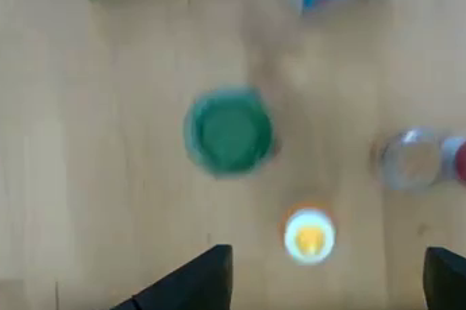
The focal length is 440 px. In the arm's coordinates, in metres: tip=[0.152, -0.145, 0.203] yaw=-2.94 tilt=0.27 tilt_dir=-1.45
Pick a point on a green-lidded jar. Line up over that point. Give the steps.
Green-lidded jar: at (230, 138)
Where the gripper would land: (294, 191)
Error right in the image ~ -0.036 m
Error up in the image ~ 0.036 m
Image right, in the arm's axes = (cos(yaw), sin(yaw)) = (cos(-2.94), sin(-2.94)) = (-0.980, -0.200)
Image up, in the arm's axes = (-sin(yaw), cos(yaw)) = (0.200, -0.980)
Move = error right * image right + error up * image up = -0.036 * (-0.980, -0.200) + 0.036 * (0.200, -0.980) = (0.042, -0.028) m
Goal = tip + move = (0.152, -0.145) + (0.042, -0.028) = (0.194, -0.173) m
Distance to move = sqrt(0.042**2 + (-0.028)**2) = 0.050 m
Lined up already (within 0.02 m)? 0.050 >= 0.02, so no
